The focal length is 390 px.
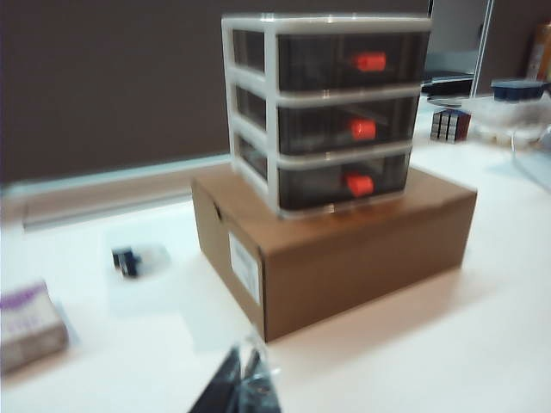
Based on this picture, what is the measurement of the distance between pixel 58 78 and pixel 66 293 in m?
0.350

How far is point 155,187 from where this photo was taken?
24.63 inches

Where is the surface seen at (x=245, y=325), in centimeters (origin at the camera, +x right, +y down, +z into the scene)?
(-3.2, 10.3, 34.1)

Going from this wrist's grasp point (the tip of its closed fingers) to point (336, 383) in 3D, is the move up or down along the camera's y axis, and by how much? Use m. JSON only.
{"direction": "down", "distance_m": 0.091}

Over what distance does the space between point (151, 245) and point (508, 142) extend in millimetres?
733

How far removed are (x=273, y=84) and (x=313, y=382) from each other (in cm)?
22.2

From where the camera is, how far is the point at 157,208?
1.815ft

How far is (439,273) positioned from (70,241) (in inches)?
16.73

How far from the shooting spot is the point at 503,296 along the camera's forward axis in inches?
14.89

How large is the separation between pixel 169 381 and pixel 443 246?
0.280m

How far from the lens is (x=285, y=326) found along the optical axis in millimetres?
320

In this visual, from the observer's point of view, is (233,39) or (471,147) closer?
(233,39)

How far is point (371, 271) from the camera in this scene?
357 mm

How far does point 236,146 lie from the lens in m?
0.425

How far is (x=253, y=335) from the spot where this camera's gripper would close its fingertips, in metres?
0.247

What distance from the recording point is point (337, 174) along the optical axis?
1.102 ft

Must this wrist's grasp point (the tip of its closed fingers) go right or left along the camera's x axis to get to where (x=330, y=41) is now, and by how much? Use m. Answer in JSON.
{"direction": "right", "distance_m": 0.044}

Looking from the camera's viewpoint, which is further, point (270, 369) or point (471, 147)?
point (471, 147)

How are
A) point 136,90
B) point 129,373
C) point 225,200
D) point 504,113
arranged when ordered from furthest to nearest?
point 504,113, point 136,90, point 225,200, point 129,373

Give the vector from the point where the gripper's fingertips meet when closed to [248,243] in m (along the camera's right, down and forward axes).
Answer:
(-0.018, -0.010, 0.209)

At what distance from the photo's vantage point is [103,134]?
24.71 inches

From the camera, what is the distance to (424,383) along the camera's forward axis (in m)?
0.288

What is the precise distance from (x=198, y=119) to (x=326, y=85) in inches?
16.80

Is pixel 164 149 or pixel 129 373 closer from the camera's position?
pixel 129 373

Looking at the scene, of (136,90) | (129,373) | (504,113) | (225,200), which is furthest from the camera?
(504,113)

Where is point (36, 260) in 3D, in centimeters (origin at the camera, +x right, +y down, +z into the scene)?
(-27.3, 5.8, 43.6)

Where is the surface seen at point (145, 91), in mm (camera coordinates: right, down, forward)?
(-220, -185, 627)
